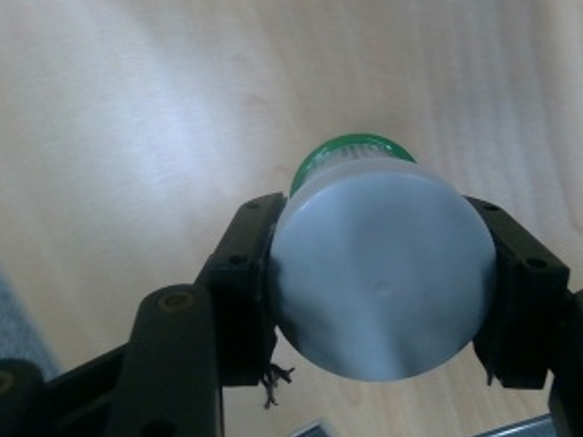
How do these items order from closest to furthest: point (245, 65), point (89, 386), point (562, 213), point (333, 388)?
1. point (89, 386)
2. point (245, 65)
3. point (562, 213)
4. point (333, 388)

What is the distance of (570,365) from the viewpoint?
0.067 meters

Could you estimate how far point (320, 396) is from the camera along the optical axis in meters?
0.212

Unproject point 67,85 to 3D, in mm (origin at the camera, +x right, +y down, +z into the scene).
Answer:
(-82, -49, 164)

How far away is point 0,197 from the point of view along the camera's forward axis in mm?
177

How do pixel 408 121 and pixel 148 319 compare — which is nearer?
pixel 148 319

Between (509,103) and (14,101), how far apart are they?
0.191 meters

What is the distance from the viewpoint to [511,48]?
159 millimetres

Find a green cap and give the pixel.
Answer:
(351, 142)

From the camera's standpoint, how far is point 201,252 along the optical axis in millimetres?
186

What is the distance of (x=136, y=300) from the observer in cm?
19.3

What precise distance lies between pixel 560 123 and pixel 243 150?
0.432 feet

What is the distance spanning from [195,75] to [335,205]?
11.1cm

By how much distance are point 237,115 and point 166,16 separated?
42mm

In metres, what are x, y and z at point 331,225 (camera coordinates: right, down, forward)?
(0.007, 0.001, 0.076)

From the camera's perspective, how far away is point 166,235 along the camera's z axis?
0.184 metres

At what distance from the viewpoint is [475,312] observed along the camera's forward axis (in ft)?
0.253

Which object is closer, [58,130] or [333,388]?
[58,130]
